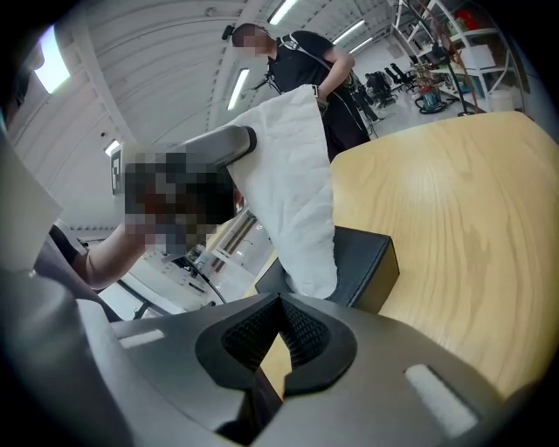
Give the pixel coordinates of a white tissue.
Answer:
(293,191)

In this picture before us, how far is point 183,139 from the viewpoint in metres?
2.487

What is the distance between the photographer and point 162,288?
200.3 centimetres

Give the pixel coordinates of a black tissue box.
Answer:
(362, 257)

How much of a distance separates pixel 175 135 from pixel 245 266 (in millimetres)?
3218

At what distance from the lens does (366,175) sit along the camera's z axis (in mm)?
258

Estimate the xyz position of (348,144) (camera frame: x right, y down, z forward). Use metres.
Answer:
(0.445, -0.527, 0.710)

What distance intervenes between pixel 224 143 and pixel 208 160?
0.020 meters

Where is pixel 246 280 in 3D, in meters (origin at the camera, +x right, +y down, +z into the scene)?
(-0.490, 0.811, 1.867)

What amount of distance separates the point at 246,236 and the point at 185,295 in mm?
1987

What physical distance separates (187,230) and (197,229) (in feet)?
0.041

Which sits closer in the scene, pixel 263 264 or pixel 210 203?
pixel 210 203

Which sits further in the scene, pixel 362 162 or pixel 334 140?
pixel 334 140

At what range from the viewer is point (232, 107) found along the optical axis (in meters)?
2.637

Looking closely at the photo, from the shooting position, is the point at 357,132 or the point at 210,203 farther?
the point at 357,132

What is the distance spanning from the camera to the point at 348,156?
374 mm

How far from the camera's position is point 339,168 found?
1.206 ft

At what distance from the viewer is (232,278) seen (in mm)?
2228

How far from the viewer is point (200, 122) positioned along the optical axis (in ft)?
8.162
